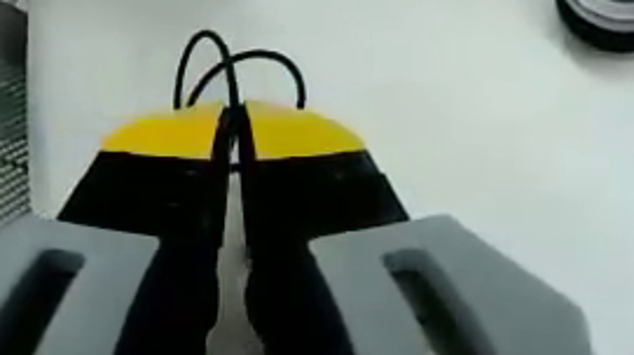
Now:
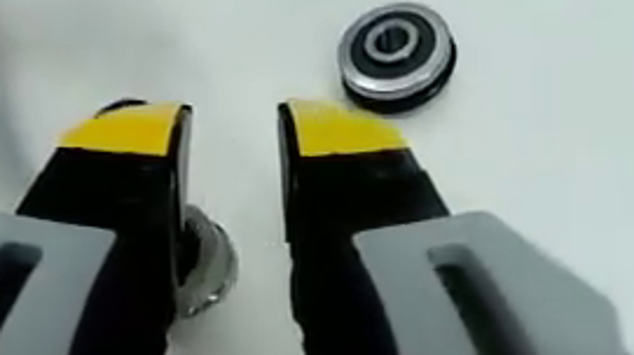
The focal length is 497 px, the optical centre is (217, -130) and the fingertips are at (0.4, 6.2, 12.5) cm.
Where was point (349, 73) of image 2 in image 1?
out of view
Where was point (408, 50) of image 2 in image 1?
out of view
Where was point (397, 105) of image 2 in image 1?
[631, 40]
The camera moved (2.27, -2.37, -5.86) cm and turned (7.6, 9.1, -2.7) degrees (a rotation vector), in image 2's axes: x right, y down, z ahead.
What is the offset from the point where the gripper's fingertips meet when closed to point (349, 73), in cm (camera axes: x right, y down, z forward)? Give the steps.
In image 1: out of view, so can't triangulate
Depth ≈ 15.9 cm
Right of the camera ≈ 4.6 cm
Down from the camera ≈ 7.1 cm
From the fingertips = (right, down, depth) − fingertips = (4.6, 7.1, 15.9) − (0.4, 6.2, 12.5) = (4.2, 0.9, 3.4) cm
Is that point where the fingertips would close? no
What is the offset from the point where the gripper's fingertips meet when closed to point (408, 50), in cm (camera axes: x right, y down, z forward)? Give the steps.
In image 1: out of view, so can't triangulate
Depth ≈ 15.3 cm
Right of the camera ≈ 6.5 cm
Down from the camera ≈ 6.2 cm
From the fingertips = (right, down, depth) − fingertips = (6.5, 6.2, 15.3) − (0.4, 6.2, 12.5) = (6.1, 0.0, 2.8) cm
Is that point where the fingertips would close? no
